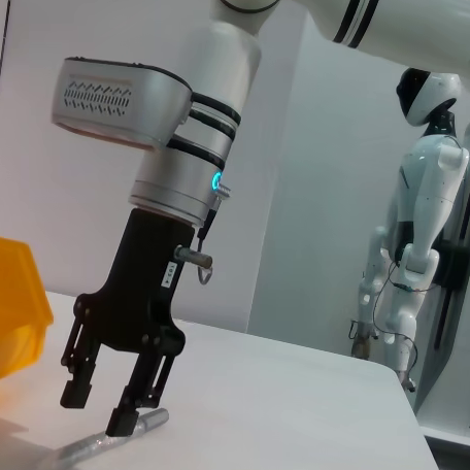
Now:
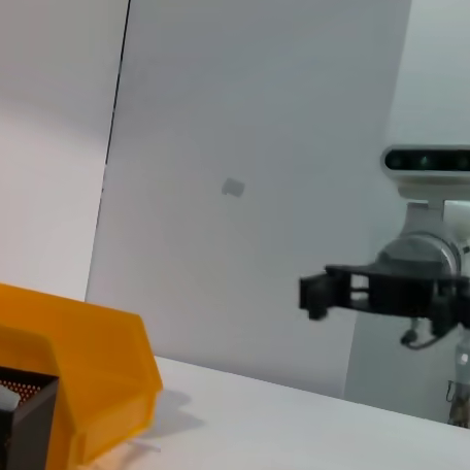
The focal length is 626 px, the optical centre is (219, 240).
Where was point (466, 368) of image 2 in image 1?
[367, 308]
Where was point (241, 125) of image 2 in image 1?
[145, 51]
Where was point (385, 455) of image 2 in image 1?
[283, 383]
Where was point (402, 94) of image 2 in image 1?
[316, 39]
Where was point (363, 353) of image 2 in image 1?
[273, 296]
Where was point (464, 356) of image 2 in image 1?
[366, 296]
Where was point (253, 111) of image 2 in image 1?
[157, 37]
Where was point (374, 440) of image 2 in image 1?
[273, 370]
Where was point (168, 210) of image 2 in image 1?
[67, 141]
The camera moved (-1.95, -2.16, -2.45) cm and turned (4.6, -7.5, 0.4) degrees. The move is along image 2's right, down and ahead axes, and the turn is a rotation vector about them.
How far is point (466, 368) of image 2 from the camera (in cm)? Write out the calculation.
Match in image 1: (367, 308)
Lens distortion: small
Without the rotation = (367, 308) rotated by (-4.6, 7.5, -0.4) degrees = (460, 362)
Disparity in x = 460 − 466 = -6 px, too small to triangulate
Estimated depth ≈ 231.3 cm
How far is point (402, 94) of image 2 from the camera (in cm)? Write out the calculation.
Match in image 1: (316, 39)
Lens distortion: small
Without the rotation = (316, 39) rotated by (-4.6, 7.5, -0.4) degrees = (398, 87)
Disparity in y = 87 − 94 = -7 px, too small to triangulate
Estimated depth ≈ 266.1 cm
